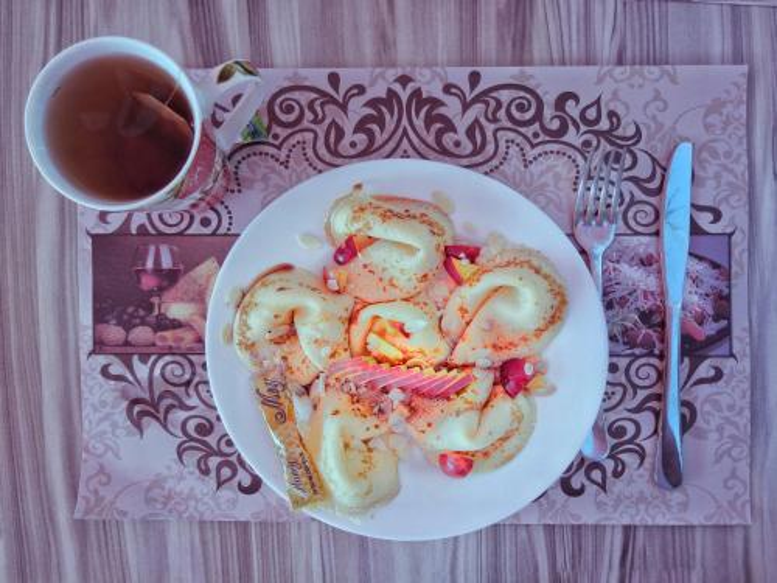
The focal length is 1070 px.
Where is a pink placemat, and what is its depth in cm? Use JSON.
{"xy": [519, 151], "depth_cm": 67.8}
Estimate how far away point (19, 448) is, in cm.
69.7
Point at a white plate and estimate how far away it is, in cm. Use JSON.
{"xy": [420, 478], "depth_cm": 65.5}
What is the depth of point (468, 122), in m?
0.68
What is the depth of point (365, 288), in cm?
65.0
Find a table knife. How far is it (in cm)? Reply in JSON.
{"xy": [672, 313], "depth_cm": 66.7}
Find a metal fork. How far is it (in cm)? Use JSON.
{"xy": [595, 243], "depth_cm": 66.4}
